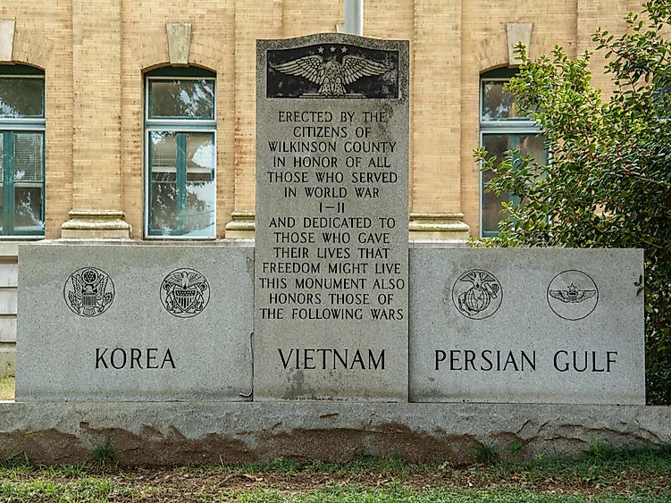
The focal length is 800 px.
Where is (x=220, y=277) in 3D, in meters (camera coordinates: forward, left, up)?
(5.98, 0.86, -0.19)

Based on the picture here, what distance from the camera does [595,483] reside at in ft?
17.2

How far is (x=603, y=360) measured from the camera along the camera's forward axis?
234 inches

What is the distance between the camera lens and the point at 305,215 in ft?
19.7

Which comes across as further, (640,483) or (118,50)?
(118,50)

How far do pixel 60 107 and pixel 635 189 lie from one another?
383 inches

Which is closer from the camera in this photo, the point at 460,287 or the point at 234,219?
the point at 460,287

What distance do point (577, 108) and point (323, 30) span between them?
21.6 feet

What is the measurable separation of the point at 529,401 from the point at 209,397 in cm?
236

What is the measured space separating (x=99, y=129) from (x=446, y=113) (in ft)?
18.5

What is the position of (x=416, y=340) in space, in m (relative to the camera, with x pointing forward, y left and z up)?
(6.00, -0.61, -0.67)

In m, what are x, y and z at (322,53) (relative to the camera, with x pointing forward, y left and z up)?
(6.06, 0.10, 1.50)

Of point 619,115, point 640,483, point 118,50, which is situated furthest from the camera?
point 118,50

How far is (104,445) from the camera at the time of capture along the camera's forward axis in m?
5.71

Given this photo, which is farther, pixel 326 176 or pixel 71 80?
pixel 71 80

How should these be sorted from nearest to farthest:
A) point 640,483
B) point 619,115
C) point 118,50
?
point 640,483
point 619,115
point 118,50

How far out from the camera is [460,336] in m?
5.99

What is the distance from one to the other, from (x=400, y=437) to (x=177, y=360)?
173 centimetres

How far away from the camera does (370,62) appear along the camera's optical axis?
20.0 ft

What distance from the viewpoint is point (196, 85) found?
44.1 ft

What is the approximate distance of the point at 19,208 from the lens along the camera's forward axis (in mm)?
13420

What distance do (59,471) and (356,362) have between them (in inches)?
87.4

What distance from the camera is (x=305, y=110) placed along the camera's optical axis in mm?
6054
